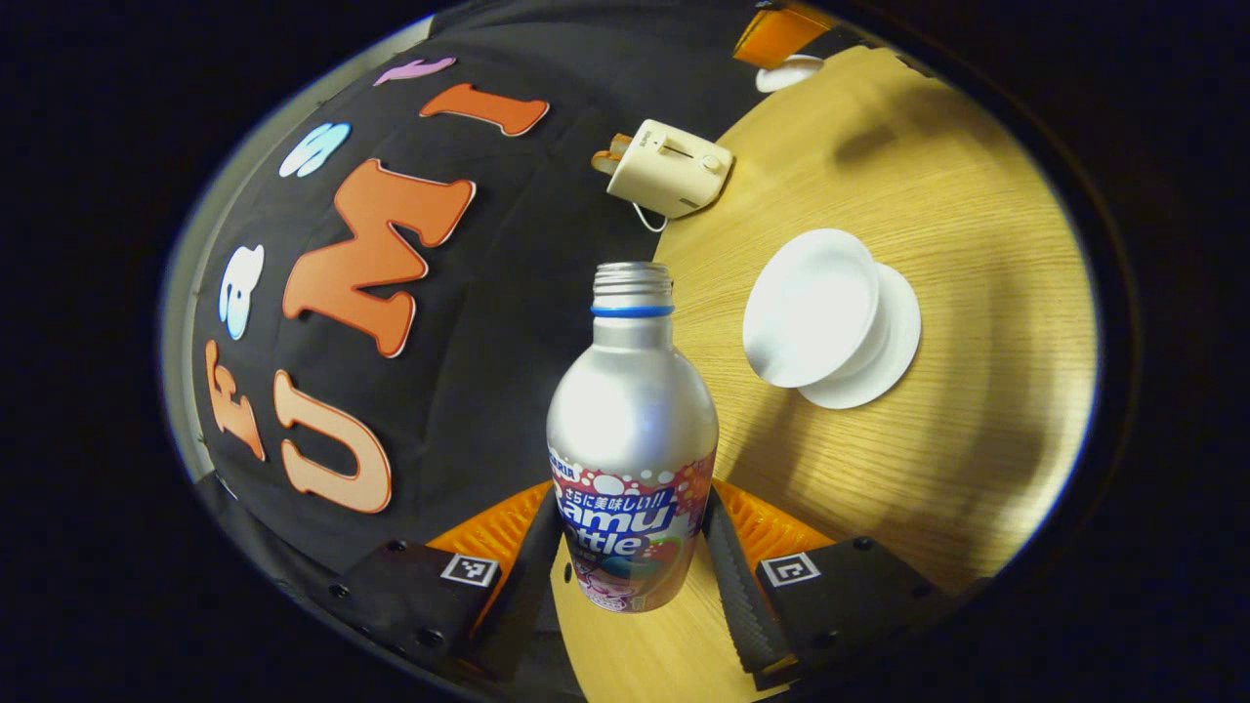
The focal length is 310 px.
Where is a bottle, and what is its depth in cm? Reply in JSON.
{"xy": [631, 416], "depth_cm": 8.8}
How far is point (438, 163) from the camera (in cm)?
45.0
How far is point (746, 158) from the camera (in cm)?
34.9
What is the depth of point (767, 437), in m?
0.185
